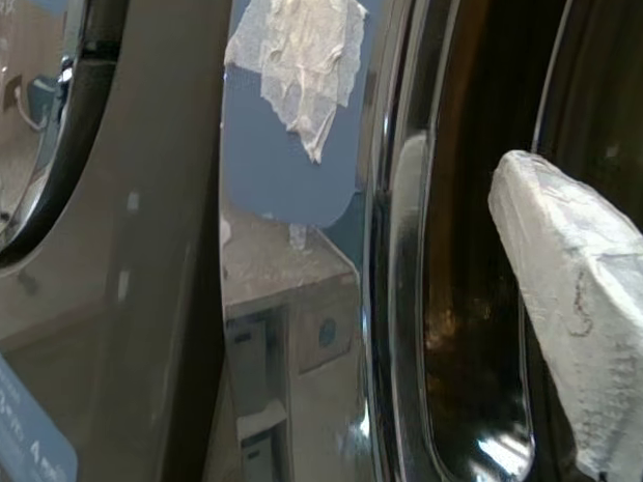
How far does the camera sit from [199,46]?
310 mm

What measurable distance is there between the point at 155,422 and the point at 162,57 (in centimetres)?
20.3

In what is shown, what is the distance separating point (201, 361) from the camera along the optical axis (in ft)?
1.18

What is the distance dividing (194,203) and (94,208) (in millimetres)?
74

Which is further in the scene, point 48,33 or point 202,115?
point 48,33

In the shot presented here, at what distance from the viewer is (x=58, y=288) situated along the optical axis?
407mm

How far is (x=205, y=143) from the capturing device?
321 millimetres

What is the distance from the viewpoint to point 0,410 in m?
0.50

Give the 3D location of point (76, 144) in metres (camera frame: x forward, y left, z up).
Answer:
(0.383, 0.145, 0.057)

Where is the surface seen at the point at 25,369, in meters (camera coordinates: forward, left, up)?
(0.451, 0.206, -0.091)

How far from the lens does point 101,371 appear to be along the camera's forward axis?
0.38m

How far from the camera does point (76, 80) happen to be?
35.6cm

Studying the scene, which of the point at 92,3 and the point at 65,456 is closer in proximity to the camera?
the point at 92,3

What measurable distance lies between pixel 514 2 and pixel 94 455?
1.167 feet

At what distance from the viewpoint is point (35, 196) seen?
15.88 inches

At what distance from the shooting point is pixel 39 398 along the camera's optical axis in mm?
438

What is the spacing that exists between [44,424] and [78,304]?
0.11 m

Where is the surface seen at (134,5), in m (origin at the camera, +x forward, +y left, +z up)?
(0.328, 0.094, 0.120)

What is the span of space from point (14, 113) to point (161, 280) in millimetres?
176

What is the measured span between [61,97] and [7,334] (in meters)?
0.20
